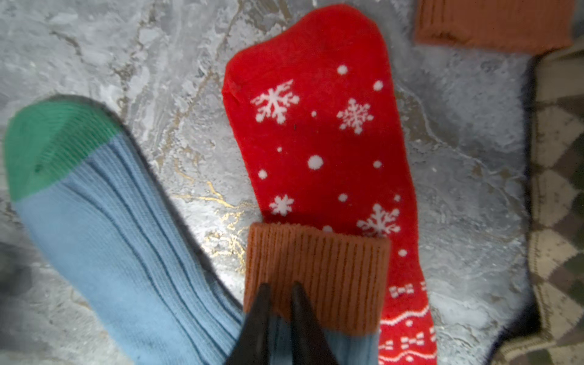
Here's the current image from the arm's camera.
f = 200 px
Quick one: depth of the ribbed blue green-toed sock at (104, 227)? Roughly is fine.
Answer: ~12 centimetres
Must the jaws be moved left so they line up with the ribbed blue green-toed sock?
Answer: yes
